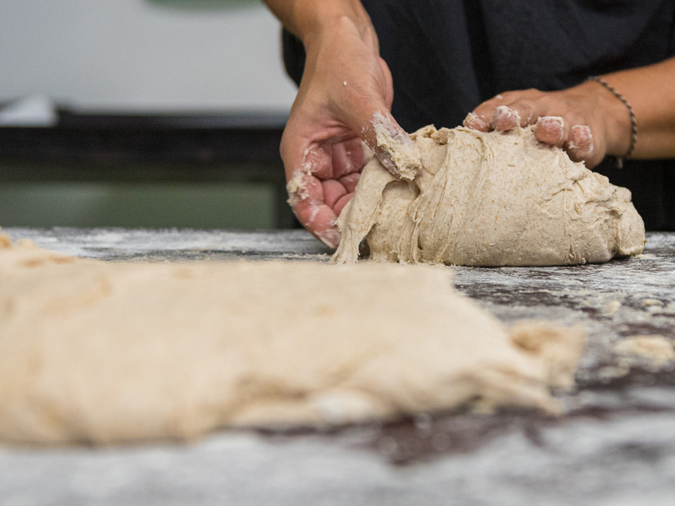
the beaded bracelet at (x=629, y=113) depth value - 0.85 meters
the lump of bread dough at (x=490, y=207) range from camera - 0.77 meters
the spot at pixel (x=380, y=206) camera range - 0.79 meters
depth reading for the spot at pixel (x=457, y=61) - 0.93 meters
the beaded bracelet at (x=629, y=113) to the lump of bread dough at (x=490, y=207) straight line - 0.16 meters
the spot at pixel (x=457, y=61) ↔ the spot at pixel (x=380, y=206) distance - 0.20 meters
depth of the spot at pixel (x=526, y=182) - 0.78 meters
